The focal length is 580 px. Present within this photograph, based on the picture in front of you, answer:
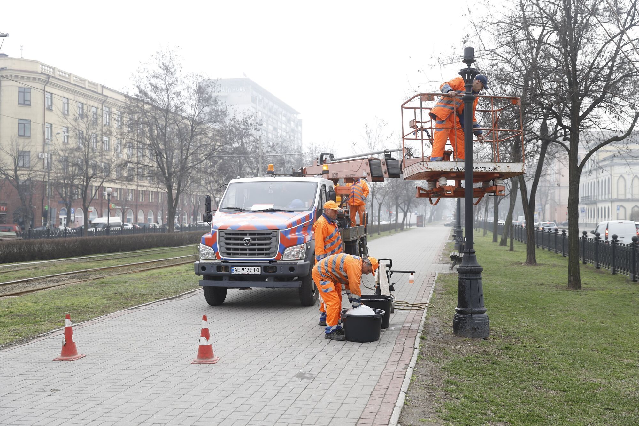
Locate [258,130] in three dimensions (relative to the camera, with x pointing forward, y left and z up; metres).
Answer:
(43.84, 4.60, 6.29)

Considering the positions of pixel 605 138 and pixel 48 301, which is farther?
pixel 605 138

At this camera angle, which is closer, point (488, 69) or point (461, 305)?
point (461, 305)

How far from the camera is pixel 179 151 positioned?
3672 centimetres

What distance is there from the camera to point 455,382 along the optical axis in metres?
5.83

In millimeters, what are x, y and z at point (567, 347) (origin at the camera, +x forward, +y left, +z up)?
(7375, -3172, -1724)

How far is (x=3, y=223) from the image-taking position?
5191 centimetres

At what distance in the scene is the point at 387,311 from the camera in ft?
27.6

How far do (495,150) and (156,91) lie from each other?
28885mm

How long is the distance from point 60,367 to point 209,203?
5.68m

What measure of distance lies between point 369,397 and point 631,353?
3824 millimetres

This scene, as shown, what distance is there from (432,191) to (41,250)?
18919mm

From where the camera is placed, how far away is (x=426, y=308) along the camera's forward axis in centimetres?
1039

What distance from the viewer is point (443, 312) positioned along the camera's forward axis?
10078 millimetres

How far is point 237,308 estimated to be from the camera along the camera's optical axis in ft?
35.7

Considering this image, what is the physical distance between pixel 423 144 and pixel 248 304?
4736mm

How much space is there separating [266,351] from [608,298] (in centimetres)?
785

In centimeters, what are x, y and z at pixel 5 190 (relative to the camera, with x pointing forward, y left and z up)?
(5066, 2757, 199)

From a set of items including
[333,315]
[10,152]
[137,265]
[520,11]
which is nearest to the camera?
[333,315]

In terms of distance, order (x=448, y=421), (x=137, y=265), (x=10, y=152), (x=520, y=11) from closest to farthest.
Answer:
(x=448, y=421) < (x=520, y=11) < (x=137, y=265) < (x=10, y=152)

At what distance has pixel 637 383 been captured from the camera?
5.89 m

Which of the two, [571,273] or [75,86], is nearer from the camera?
[571,273]

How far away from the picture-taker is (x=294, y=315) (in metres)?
10.0
